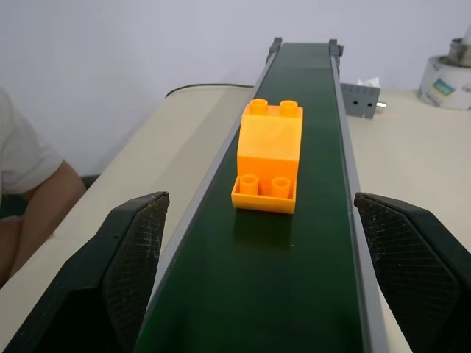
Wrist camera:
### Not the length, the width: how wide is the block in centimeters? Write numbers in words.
three centimetres

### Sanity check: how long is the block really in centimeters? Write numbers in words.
six centimetres

